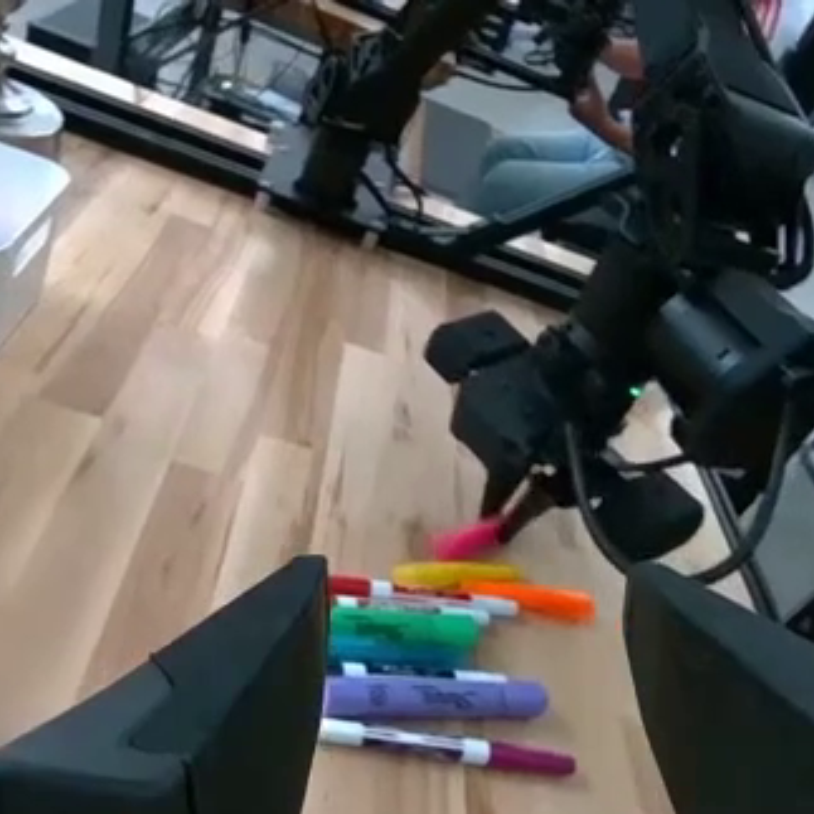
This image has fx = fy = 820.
From the jaws, the thick highlighter-type marker near (409, 628) is off to the left as seen in the photo.
As viewed by the camera, the gripper fingers sit, relative to the purple marker near (359, 696), on the right.
